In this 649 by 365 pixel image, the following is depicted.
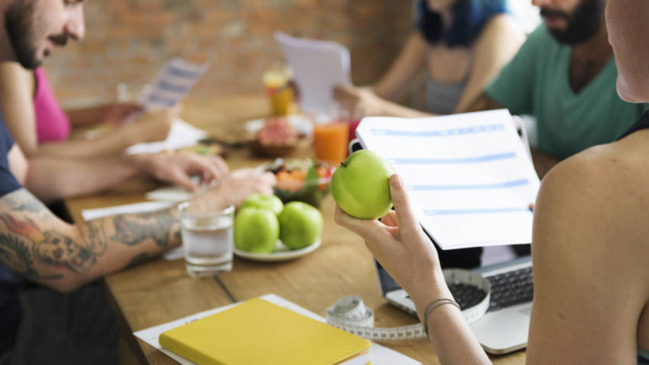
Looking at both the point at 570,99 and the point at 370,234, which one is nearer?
the point at 370,234

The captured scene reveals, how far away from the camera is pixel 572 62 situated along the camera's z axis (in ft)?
6.61

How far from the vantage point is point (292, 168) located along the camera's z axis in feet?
5.51

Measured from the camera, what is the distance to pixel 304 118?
2735 mm

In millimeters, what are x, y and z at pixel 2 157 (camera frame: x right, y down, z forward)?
(-712, -56, 1527)

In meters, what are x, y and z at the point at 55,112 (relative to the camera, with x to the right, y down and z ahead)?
(-0.93, -0.24, 2.39)

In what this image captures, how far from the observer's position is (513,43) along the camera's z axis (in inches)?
104

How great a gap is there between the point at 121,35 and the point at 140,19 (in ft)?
0.57

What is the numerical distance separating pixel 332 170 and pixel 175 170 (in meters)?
0.41

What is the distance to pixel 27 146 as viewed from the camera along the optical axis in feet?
6.59

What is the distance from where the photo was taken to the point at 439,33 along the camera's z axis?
3013 millimetres

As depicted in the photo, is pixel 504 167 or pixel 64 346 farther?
pixel 64 346

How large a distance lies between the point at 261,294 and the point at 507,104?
1386 mm

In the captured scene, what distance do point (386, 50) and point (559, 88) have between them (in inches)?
143

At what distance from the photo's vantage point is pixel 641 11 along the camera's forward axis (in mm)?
725

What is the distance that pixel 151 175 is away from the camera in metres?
1.82

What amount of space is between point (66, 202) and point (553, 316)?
1386mm

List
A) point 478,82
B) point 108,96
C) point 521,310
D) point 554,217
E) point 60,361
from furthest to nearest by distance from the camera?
point 108,96, point 478,82, point 60,361, point 521,310, point 554,217

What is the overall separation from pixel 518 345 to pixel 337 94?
1.73m

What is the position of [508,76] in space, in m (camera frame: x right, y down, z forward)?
(0.59, -0.34, 2.27)

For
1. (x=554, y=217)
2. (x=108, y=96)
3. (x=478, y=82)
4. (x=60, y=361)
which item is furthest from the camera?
(x=108, y=96)

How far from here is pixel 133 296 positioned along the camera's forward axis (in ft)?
3.93

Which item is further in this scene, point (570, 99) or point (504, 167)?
point (570, 99)
